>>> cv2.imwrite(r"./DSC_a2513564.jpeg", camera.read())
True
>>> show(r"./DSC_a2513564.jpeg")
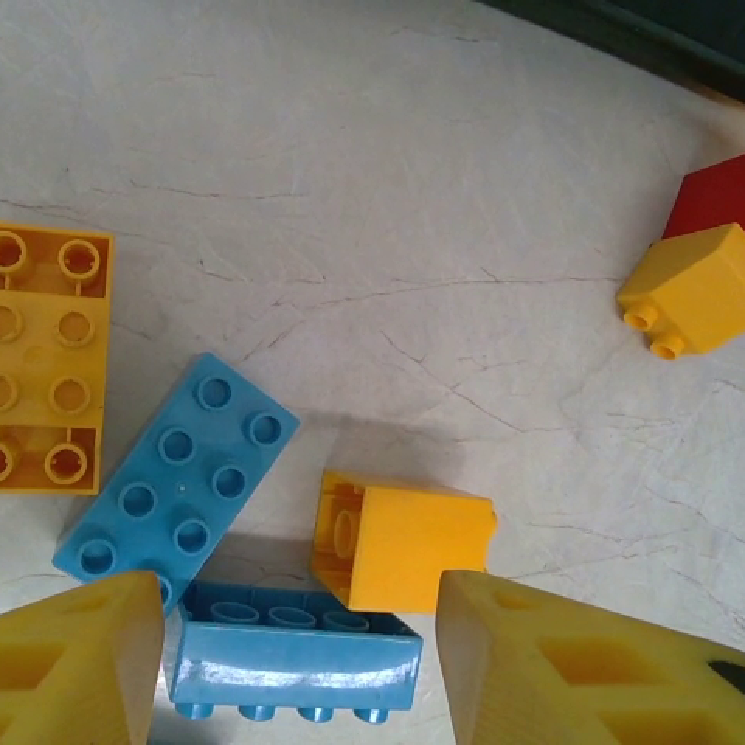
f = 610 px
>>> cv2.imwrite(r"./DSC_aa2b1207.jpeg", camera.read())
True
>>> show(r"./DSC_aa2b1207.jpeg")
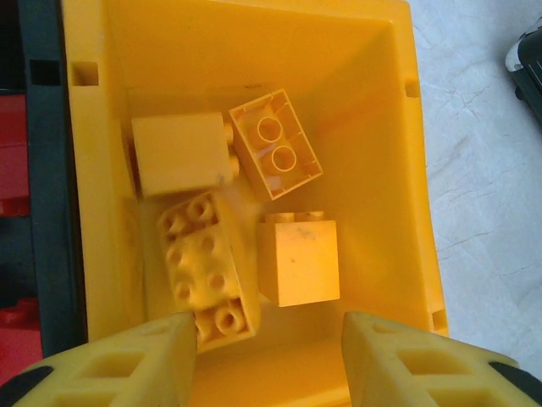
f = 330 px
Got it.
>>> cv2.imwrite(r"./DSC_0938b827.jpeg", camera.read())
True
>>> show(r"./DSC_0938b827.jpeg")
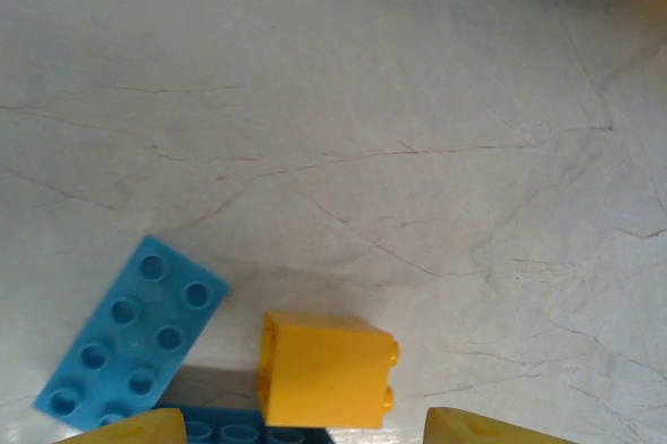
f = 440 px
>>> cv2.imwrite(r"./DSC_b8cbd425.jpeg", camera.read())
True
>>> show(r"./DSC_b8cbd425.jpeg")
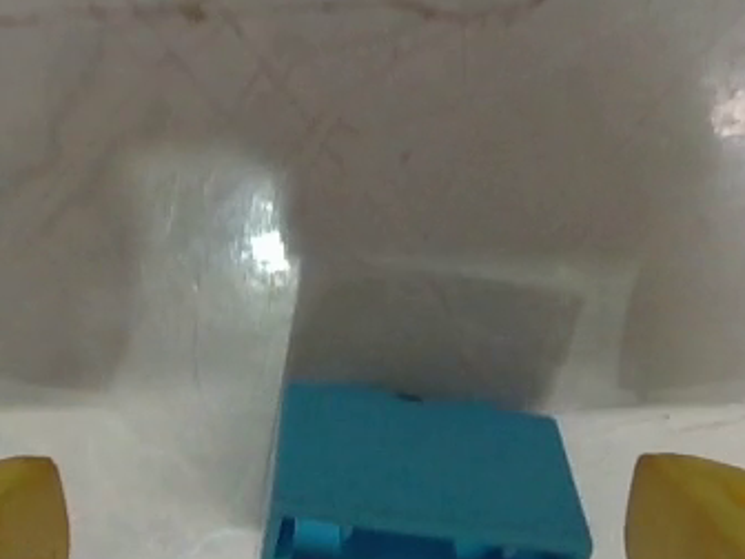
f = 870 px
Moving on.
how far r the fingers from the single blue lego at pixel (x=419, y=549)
About 9 millimeters straight-line.

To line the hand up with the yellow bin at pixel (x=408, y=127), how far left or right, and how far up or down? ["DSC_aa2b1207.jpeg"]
Slide 54 millimeters right and 43 millimeters up.

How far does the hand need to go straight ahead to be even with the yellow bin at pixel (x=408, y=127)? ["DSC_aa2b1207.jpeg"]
I'd say 58 millimeters.

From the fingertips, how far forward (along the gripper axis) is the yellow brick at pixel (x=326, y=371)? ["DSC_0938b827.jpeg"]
Close to 42 millimeters.

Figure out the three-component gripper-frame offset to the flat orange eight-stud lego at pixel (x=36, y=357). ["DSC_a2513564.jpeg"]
61 millimeters left, 14 millimeters up and 62 millimeters forward.

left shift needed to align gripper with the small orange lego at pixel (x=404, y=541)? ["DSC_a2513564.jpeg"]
no

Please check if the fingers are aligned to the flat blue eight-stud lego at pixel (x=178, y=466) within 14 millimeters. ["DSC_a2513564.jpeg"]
no

